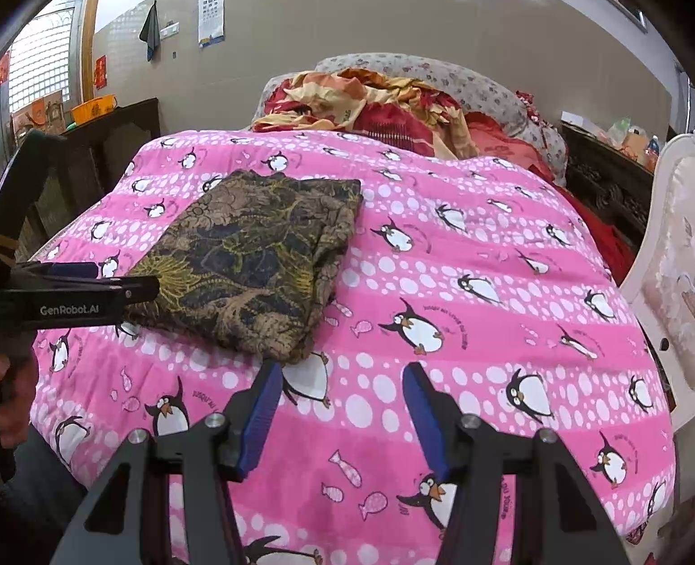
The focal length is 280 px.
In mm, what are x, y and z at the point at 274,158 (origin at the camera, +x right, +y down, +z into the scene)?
(-125, -216, 435)

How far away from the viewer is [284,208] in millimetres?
323

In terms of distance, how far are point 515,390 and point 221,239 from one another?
30.6cm

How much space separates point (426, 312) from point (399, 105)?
32.06 inches

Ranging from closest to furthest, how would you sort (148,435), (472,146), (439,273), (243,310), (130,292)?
(148,435) < (130,292) < (243,310) < (439,273) < (472,146)

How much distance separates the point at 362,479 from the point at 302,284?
15.4 cm

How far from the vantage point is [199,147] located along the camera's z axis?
17.57 inches

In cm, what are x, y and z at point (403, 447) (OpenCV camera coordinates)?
(3.7, 10.6, 15.3)

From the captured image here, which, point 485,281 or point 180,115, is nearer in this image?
point 485,281

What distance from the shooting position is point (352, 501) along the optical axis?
0.406 ft

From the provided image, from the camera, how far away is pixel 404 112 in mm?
767

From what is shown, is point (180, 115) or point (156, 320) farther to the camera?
point (180, 115)

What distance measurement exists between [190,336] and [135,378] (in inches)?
2.50

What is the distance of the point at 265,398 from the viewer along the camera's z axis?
0.304 feet

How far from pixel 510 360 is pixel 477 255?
0.161 metres

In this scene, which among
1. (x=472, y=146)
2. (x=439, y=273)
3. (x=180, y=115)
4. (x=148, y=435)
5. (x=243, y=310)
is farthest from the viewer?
(x=180, y=115)

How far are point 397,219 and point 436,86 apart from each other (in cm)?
85.4

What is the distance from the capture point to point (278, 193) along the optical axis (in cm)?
35.2

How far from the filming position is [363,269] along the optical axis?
11.59 inches

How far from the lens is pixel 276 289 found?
0.211 m

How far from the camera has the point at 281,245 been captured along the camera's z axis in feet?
0.807

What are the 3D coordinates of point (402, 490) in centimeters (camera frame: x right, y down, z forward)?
(3.5, 12.6, 13.0)

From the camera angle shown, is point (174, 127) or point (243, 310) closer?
point (243, 310)
